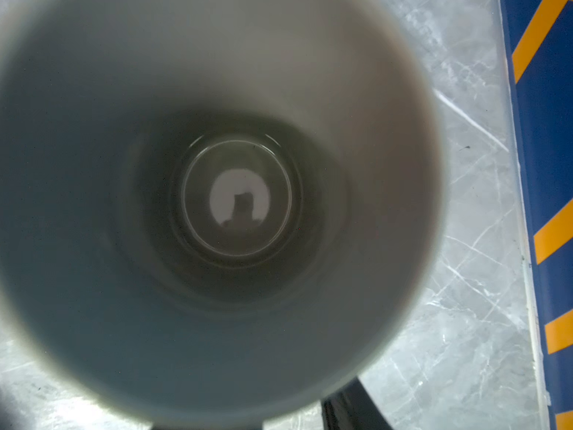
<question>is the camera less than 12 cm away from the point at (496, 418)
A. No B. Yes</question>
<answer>A.</answer>
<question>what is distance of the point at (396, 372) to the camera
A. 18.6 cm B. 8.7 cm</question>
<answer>A.</answer>
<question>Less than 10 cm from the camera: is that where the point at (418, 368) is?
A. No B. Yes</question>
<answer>A.</answer>
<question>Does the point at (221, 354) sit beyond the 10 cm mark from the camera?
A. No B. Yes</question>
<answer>A.</answer>
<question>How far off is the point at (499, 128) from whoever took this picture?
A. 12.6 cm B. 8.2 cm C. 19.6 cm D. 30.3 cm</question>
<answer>C.</answer>
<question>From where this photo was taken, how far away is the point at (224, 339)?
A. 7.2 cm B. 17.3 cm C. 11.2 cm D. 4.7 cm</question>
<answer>A.</answer>
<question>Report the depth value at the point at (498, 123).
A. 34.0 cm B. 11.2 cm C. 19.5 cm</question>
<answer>C.</answer>
